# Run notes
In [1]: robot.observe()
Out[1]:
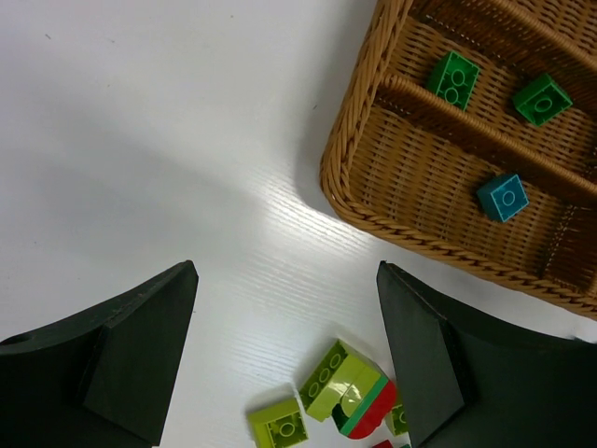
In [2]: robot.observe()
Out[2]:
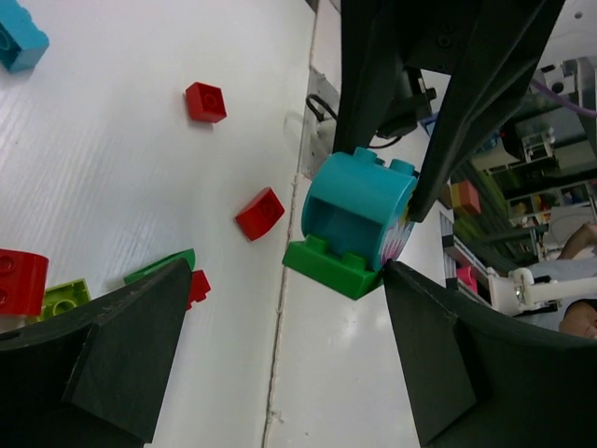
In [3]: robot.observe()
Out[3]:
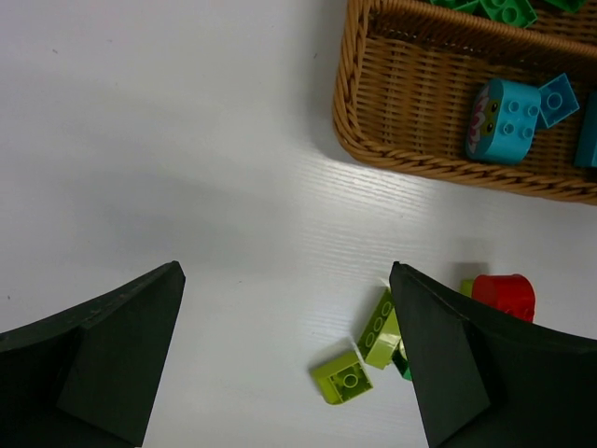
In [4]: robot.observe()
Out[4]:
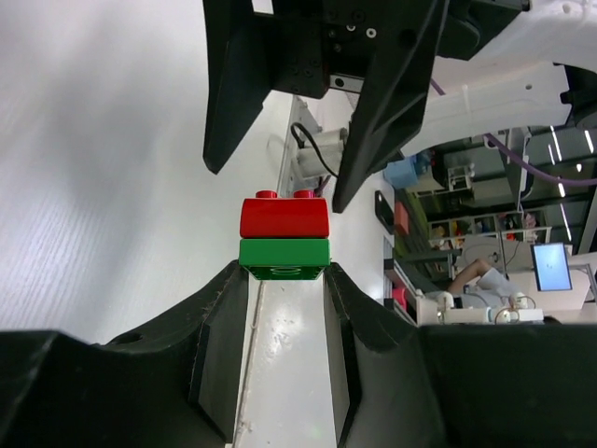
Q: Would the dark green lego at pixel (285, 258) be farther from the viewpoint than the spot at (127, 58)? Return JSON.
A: {"value": false}
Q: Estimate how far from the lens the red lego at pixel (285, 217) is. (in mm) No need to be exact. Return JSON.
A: {"value_mm": 135}
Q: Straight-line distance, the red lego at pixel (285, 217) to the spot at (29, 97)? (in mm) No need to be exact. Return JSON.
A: {"value_mm": 220}
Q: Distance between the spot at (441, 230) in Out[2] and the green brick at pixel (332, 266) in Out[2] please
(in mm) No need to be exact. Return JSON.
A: {"value_mm": 815}
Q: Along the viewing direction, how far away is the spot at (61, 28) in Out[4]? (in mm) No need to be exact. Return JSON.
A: {"value_mm": 266}
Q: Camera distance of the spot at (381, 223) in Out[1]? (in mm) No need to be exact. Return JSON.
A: {"value_mm": 266}
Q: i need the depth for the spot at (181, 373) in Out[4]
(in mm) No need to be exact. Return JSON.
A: {"value_mm": 66}
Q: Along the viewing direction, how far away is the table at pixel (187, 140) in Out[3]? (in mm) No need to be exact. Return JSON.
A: {"value_mm": 296}
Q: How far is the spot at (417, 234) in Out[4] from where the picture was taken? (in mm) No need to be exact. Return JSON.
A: {"value_mm": 4684}
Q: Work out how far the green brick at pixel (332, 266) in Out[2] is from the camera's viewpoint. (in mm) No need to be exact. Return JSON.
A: {"value_mm": 129}
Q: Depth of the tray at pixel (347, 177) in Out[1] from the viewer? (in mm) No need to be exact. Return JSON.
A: {"value_mm": 255}
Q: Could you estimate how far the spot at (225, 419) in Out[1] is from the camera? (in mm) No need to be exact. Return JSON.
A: {"value_mm": 326}
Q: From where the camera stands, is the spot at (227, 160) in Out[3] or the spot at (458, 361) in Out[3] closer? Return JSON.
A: {"value": "spot at (458, 361) in Out[3]"}
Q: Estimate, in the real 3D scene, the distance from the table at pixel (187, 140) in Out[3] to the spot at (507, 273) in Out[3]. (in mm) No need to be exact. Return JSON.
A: {"value_mm": 312}
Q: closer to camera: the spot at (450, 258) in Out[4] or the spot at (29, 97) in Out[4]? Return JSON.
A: {"value": "spot at (29, 97) in Out[4]"}
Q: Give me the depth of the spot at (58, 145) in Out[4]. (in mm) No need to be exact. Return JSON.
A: {"value_mm": 253}
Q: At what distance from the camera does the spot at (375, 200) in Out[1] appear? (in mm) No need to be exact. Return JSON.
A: {"value_mm": 321}
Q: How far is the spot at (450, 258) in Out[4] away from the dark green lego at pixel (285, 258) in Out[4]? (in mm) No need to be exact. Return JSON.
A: {"value_mm": 3139}
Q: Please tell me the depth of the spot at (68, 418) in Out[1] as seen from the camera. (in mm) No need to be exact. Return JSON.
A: {"value_mm": 69}
